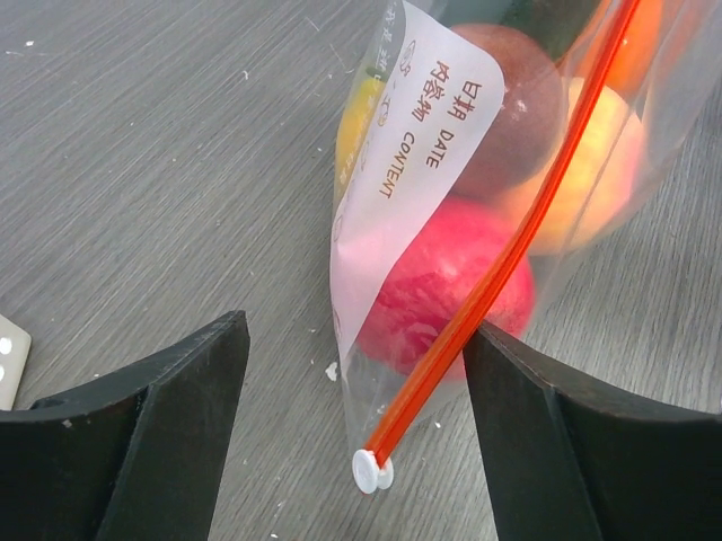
Operator: Would the bag at <455, 129> remain out ahead of the end effector after it moves 4 inches forward?
Robot: Nope.
Operator: how much left or right till im lined up with the white label at <442, 98>
Robot: 1.1 inches right.
Operator: How far would the fingers have to move in a straight line to touch the red-orange zip strip at <447, 346>?
Robot: 1.3 inches.
